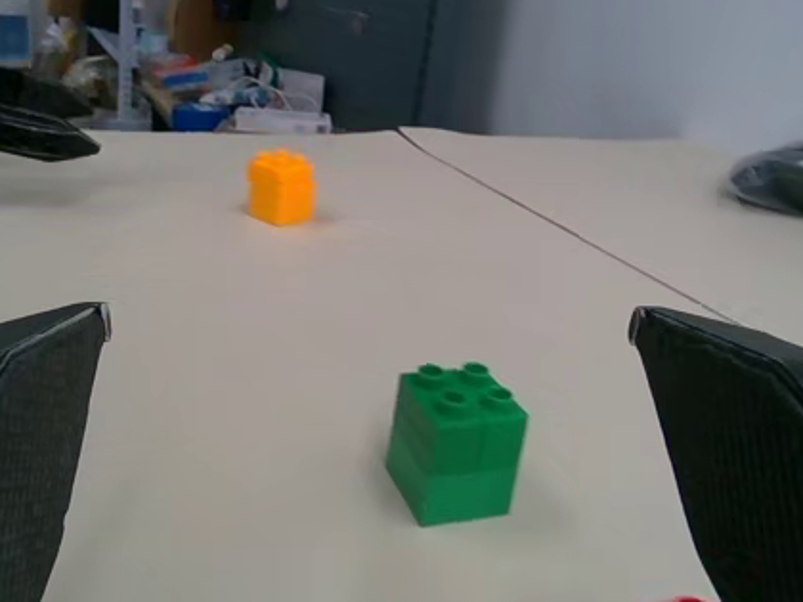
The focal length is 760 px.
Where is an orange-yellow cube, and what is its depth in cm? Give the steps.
Location: (282, 176)
Endpoints: (281, 150), (281, 224)
Apparent span = 224 - 150 = 74 px
Real span ≈ 4.8 cm
Distance = focal length * real span / apparent span = 760 * 4.8 / 74 = 49.3 cm
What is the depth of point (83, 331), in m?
0.092
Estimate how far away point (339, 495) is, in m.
0.245
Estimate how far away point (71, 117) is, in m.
0.500
